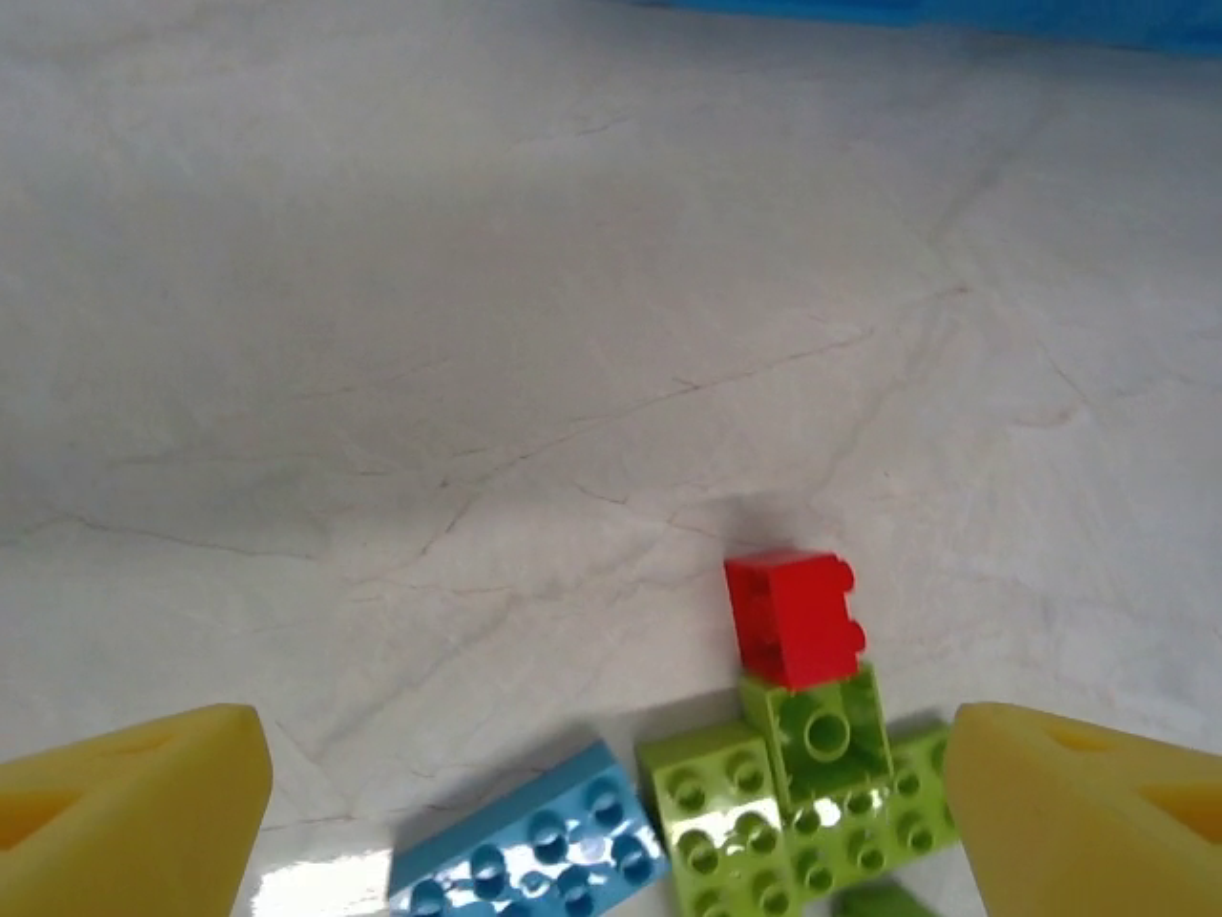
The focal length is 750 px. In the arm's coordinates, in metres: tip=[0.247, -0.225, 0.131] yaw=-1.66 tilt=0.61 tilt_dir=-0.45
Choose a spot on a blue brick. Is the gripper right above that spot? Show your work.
Blue brick: at (566, 845)
Going straight down, the gripper lands at: (504, 636)
Offset right in the picture ≈ 0.013 m
Offset up in the picture ≈ -0.048 m
Picture right, in the arm's axes = (cos(yaw), sin(yaw)) = (cos(-1.66), sin(-1.66)) = (-0.089, -0.996)
Picture up, in the arm's axes = (-sin(yaw), cos(yaw)) = (0.996, -0.089)
Move = offset right × picture right + offset up × picture up = 0.013 × (-0.089, -0.996) + (-0.048) × (0.996, -0.089) = (-0.049, -0.009) m
Goal = tip + move = (0.247, -0.225) + (-0.049, -0.009) = (0.198, -0.234) m
Length of the move = √((-0.049)² + (-0.009)²) = 0.050 m
Lined up (within 0.02 m)? 0.050 ≥ 0.02, so no
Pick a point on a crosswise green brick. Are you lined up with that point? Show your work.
Crosswise green brick: at (846, 839)
Going straight down, the gripper lands at: (504, 636)
Offset right in the picture ≈ 0.094 m
Offset up in the picture ≈ -0.058 m
Picture right, in the arm's axes = (cos(yaw), sin(yaw)) = (cos(-1.66), sin(-1.66)) = (-0.089, -0.996)
Picture up, in the arm's axes = (-sin(yaw), cos(yaw)) = (0.996, -0.089)
Move = offset right × picture right + offset up × picture up = 0.094 × (-0.089, -0.996) + (-0.058) × (0.996, -0.089) = (-0.066, -0.088) m
Goal = tip + move = (0.247, -0.225) + (-0.066, -0.088) = (0.181, -0.313) m
Length of the move = √((-0.066)² + (-0.088)²) = 0.110 m
Lined up (within 0.02 m)? 0.110 ≥ 0.02, so no
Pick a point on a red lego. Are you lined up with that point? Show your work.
Red lego: at (799, 639)
Going straight down, the gripper lands at: (504, 636)
Offset right in the picture ≈ 0.070 m
Offset up in the picture ≈ 0.000 m
Picture right, in the arm's axes = (cos(yaw), sin(yaw)) = (cos(-1.66), sin(-1.66)) = (-0.089, -0.996)
Picture up, in the arm's axes = (-sin(yaw), cos(yaw)) = (0.996, -0.089)
Move = offset right × picture right + offset up × picture up = 0.070 × (-0.089, -0.996) + 0.000 × (0.996, -0.089) = (-0.006, -0.070) m
Goal = tip + move = (0.247, -0.225) + (-0.006, -0.070) = (0.241, -0.295) m
Length of the move = √((-0.006)² + (-0.070)²) = 0.070 m
Lined up (within 0.02 m)? 0.070 ≥ 0.02, so no
